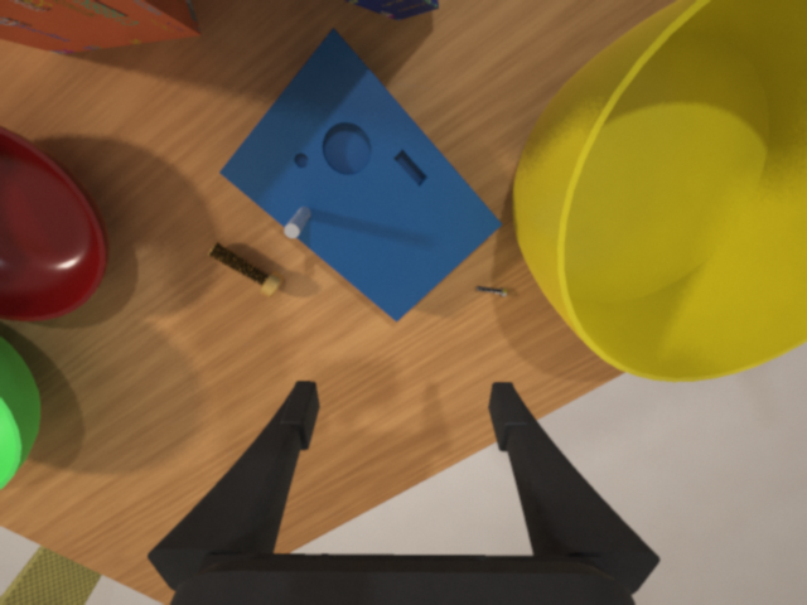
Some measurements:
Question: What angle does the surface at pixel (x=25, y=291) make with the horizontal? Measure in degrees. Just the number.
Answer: 51

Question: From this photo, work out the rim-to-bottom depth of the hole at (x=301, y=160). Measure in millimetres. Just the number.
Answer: 4

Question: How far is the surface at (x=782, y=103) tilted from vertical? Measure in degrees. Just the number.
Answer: 13

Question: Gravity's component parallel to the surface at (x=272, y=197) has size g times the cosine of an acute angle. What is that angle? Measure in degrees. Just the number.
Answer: 90

